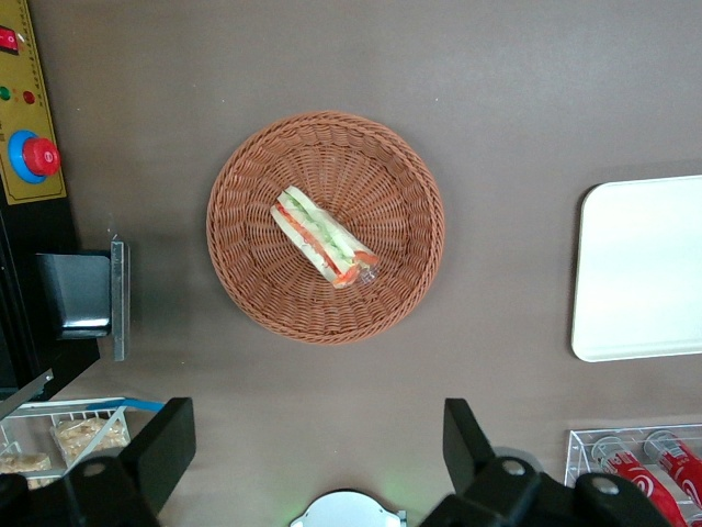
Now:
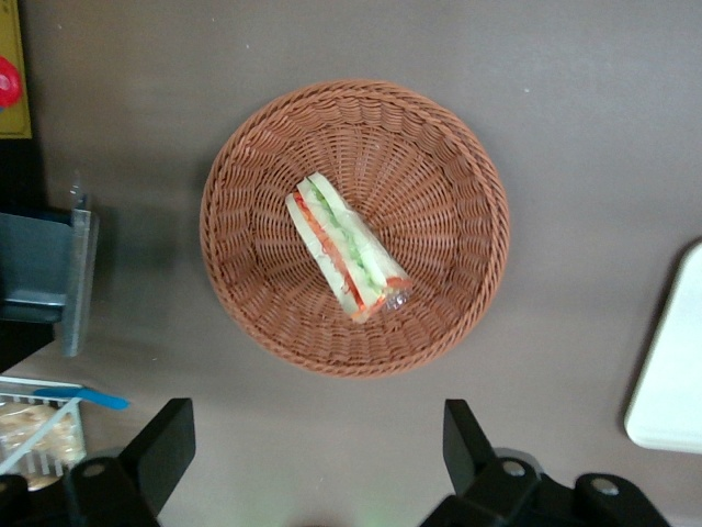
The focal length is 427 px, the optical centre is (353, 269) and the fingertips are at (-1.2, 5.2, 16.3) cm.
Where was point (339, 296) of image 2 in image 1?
[321, 270]
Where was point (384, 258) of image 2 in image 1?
[351, 239]
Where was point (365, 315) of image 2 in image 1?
[344, 283]
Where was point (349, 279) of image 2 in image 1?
[327, 257]
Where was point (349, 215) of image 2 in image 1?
[320, 212]
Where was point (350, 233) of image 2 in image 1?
[322, 224]
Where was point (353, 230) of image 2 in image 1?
[324, 221]
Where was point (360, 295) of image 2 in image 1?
[337, 267]
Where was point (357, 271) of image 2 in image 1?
[331, 250]
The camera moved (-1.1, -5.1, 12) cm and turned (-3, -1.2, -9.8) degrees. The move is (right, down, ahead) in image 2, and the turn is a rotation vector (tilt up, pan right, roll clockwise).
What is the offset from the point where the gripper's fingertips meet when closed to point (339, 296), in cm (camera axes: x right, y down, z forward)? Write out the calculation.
Same point in image 1: (321, 270)
Lens distortion: small
Corrected for the turn = (321, 270) rotated by (3, 1.2, 9.8) degrees = (332, 243)
Disparity in y = 243 - 296 = -53 px
Pixels from centre = 243 - 269 = -26 px
Depth = (focal length * move down - pixels from centre * move ahead) / disparity = (427 * (-5.1) - (-26) * 12) / (-53) = (-2177.7 - (-312)) / (-53) = -1865.7 / (-53) = 35.2 cm
Right of the camera = (x - centre x) * depth / focal length = (339 - 353) * 35.2 / 427 = -1.2 cm
Down from the camera = (y - centre y) * depth / focal length = (296 - 269) * 35.2 / 427 = 2.2 cm
From the fingertips = (right, down, depth) - fingertips = (-1.2, 2.2, 35.2) - (-1.2, 5.2, 16.3) = (0.0, -3.0, 18.9) cm
Between the fingers? no
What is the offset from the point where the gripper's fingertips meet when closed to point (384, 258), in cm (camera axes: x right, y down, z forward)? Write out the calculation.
Same point in image 1: (351, 239)
Lens distortion: small
Corrected for the turn = (351, 239) rotated by (3, 1.2, 9.8) degrees = (367, 217)
Disparity in y = 217 - 258 = -41 px
Pixels from centre = 217 - 269 = -52 px
Depth = (focal length * move down - pixels from centre * move ahead) / disparity = (427 * (-5.1) - (-52) * 12) / (-41) = (-2177.7 - (-624)) / (-41) = -1553.7 / (-41) = 37.9 cm
Right of the camera = (x - centre x) * depth / focal length = (384 - 353) * 37.9 / 427 = 2.8 cm
Down from the camera = (y - centre y) * depth / focal length = (258 - 269) * 37.9 / 427 = -1.0 cm
From the fingertips = (right, down, depth) - fingertips = (2.8, -1.0, 37.9) - (-1.2, 5.2, 16.3) = (4.0, -6.2, 21.6) cm
Between the fingers? no
